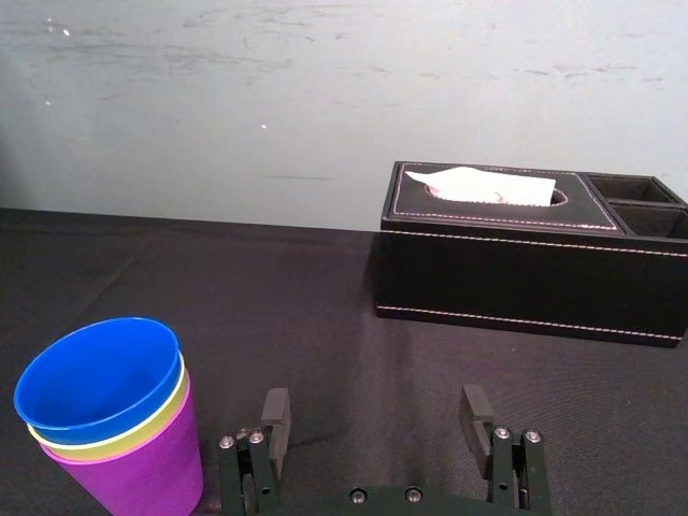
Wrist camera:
(1) distance camera the surface at (134, 146)
I need it in centimeters. Leave out the unit.
Solution: 76.9
(2) How much distance lies between the surface at (162, 54) and the surface at (69, 16), point to point? I need it in centimeters. Leave out the unit.
Solution: 15.4
(3) Quick one: depth of the surface at (162, 54)? I need it in centimeters. Leave out the unit.
Solution: 67.1
